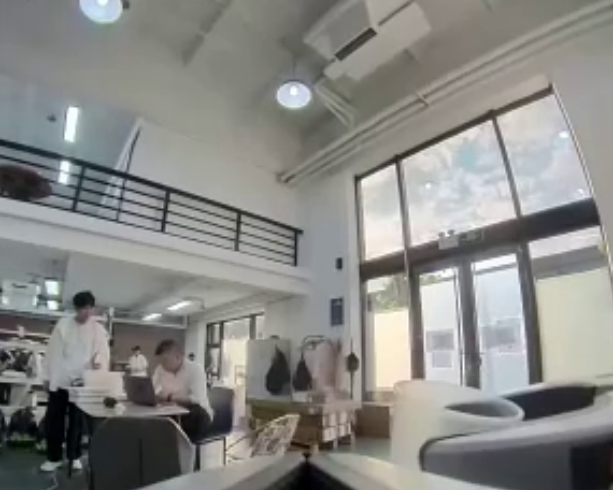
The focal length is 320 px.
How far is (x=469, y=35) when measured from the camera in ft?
13.526

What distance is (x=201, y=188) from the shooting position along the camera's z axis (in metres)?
5.038

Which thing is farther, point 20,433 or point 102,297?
point 102,297

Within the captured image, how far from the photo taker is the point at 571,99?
10.654 feet

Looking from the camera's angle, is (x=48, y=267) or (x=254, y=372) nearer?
(x=48, y=267)

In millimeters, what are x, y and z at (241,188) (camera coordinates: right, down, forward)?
(-1099, -995, 5550)

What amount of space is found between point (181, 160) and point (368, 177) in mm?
3067

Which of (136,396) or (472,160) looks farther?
(472,160)

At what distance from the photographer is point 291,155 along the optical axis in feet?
20.711

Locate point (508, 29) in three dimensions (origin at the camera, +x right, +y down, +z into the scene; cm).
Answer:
(269.9, -300.6, 372.1)

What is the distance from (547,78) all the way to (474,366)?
3802mm

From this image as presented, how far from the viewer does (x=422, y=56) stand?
4.633 metres

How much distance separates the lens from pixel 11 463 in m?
1.745

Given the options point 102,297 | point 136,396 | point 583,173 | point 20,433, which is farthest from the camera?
point 102,297

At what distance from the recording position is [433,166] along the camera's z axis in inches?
184.57

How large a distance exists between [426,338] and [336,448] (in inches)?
74.29

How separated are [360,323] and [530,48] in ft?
14.452

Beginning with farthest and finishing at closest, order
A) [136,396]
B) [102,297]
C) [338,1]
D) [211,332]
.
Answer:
[211,332] → [102,297] → [338,1] → [136,396]

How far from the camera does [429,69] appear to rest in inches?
177.17

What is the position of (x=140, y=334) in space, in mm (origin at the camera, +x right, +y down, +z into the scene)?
(-3362, 1737, 5919)

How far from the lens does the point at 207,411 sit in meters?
2.324

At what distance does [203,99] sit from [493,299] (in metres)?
5.267

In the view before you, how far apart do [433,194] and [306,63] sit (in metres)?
2.845
